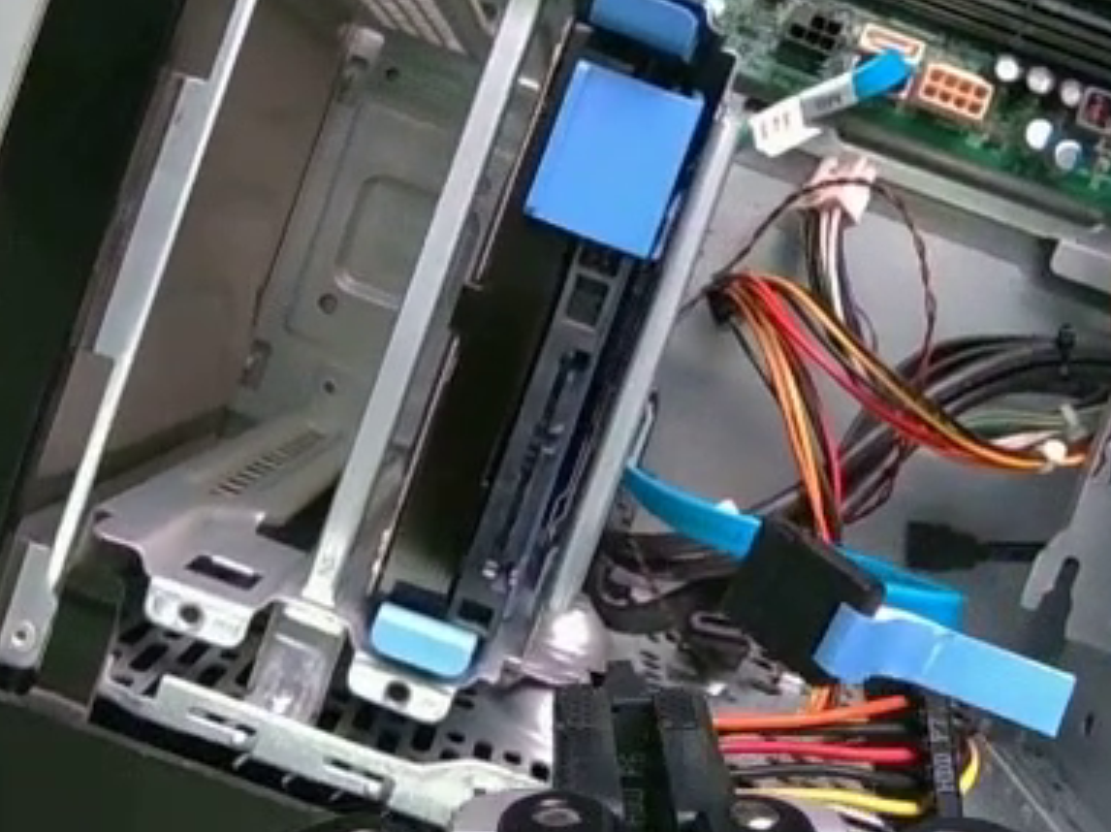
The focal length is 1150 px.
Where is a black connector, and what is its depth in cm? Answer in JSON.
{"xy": [795, 580], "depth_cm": 13.6}
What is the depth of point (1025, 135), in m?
0.314
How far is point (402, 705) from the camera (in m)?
0.184
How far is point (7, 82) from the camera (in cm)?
34.4
